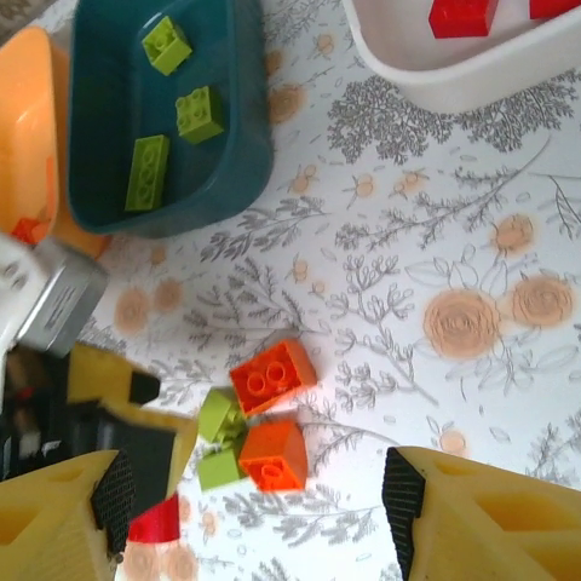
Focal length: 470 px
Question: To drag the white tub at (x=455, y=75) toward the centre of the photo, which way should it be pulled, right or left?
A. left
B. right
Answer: A

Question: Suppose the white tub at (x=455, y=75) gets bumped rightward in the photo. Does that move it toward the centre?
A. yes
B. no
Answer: B

